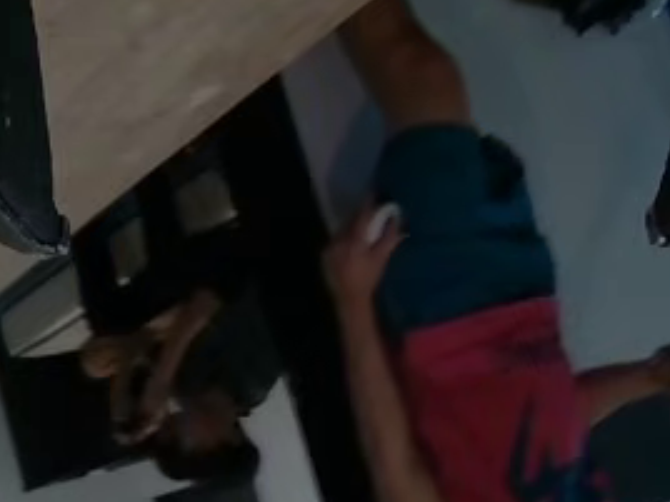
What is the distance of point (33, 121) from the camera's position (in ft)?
0.32

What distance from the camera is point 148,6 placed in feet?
1.67

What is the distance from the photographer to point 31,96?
0.314 ft

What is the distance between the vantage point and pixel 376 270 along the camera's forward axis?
4.278 feet

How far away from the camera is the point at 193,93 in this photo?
63.6cm

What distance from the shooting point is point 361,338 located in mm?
1302
